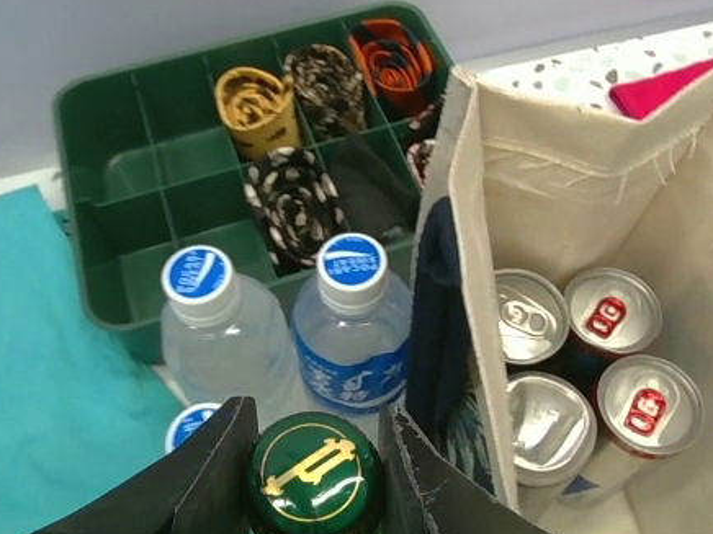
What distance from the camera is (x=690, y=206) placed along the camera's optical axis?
0.312 m

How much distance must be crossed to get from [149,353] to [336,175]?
0.190 metres

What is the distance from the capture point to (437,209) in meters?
0.234

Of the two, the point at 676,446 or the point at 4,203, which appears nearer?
the point at 676,446

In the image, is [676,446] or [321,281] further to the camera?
[676,446]

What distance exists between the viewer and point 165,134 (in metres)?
0.569

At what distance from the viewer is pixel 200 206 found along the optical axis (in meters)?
0.498

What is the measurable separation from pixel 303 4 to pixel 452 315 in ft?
1.301

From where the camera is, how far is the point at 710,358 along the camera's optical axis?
1.091 feet

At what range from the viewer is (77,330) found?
45.9 cm

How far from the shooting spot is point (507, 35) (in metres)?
0.636

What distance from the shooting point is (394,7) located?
54.7 cm

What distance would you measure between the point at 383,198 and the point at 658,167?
23.7 centimetres

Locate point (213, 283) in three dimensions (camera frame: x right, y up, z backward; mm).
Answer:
(-60, -7, -267)

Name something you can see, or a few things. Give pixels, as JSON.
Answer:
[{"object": "water bottles", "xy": [354, 342]}]

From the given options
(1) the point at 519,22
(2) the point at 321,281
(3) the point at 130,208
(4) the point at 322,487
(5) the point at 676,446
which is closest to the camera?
(4) the point at 322,487

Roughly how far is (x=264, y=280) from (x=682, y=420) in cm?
30.9

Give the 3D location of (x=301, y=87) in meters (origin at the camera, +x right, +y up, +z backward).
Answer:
(-0.044, 0.144, -0.522)
